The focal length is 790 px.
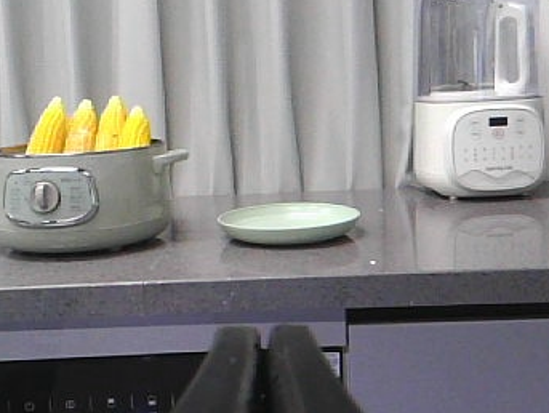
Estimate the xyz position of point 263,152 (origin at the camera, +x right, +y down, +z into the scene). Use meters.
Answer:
(-0.021, -0.102, 1.514)

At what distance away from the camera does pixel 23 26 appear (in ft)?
4.814

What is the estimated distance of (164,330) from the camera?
0.910 m

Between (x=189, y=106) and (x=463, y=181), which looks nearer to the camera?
(x=463, y=181)

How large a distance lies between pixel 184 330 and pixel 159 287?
6.1 cm

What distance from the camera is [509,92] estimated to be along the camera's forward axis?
1.312 m

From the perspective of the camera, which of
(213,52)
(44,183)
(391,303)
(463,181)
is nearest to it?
(391,303)

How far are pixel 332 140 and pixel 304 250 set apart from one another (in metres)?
0.532

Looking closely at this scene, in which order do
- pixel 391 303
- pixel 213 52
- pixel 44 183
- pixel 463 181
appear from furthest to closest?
pixel 213 52, pixel 463 181, pixel 44 183, pixel 391 303

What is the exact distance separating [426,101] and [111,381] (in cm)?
73.4

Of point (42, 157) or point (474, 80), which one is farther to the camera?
point (474, 80)

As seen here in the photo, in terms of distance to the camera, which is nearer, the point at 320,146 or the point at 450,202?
the point at 450,202

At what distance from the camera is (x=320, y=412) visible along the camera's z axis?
92 mm

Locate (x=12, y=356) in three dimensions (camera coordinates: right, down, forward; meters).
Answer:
(-0.299, 0.171, 0.917)

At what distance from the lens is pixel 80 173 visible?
3.222 feet

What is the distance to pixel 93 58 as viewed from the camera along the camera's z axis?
4.854ft

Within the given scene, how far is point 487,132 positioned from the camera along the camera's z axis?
1283 millimetres

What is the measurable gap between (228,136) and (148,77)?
0.602 feet

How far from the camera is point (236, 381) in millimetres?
99

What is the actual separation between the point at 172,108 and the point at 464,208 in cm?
58.0

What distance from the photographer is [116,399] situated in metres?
0.929

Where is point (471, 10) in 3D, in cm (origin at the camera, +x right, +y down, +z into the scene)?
(32.8, -32.7, 133.2)

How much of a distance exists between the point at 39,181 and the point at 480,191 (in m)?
0.703
